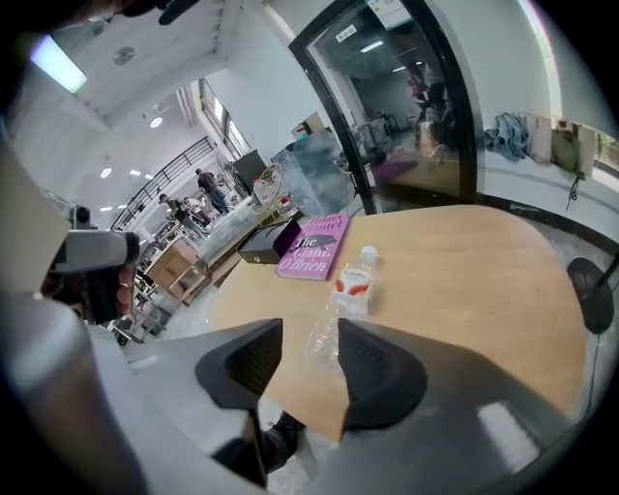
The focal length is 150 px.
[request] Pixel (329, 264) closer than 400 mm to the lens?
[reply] yes
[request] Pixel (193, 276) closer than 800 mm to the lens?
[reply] no
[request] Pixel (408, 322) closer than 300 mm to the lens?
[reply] yes
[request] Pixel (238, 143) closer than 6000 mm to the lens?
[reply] yes
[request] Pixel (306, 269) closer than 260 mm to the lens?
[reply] no
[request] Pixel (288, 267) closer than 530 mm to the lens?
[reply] yes
